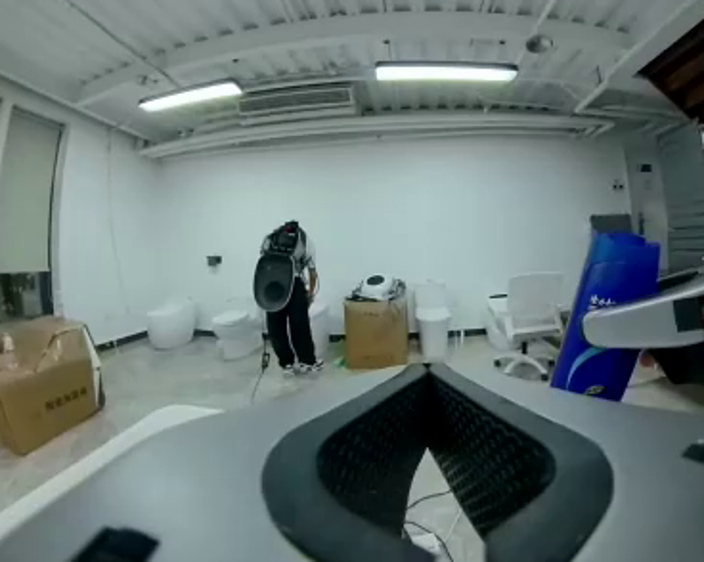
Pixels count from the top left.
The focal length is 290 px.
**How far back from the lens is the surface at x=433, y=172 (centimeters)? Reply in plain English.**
The estimated depth of the surface at x=433, y=172 from the camera is 321.9cm.

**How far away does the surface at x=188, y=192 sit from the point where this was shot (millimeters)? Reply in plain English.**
The surface at x=188, y=192 is at a depth of 3937mm.

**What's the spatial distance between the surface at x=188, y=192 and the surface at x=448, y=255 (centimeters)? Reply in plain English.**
The estimated distance from the surface at x=448, y=255 to the surface at x=188, y=192 is 370.1cm.

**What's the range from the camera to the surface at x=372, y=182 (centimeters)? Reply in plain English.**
The surface at x=372, y=182 lies at roughly 339.2cm from the camera.

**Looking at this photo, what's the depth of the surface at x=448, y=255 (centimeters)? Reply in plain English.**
The depth of the surface at x=448, y=255 is 330.6cm.

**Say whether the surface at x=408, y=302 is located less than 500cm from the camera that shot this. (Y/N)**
Y

